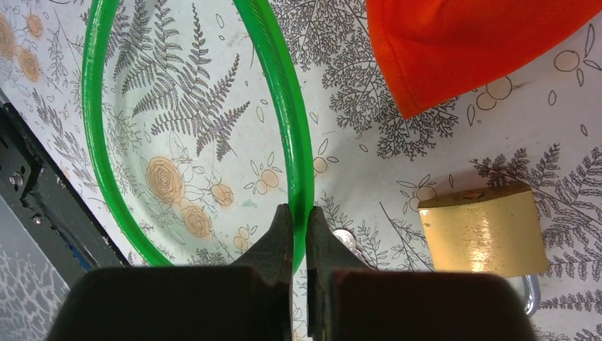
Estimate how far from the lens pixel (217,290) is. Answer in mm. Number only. 33
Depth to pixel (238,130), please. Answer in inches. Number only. 7.8
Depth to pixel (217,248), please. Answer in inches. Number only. 9.4
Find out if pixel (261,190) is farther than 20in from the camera No
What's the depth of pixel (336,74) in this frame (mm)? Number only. 162
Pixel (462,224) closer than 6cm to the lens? No
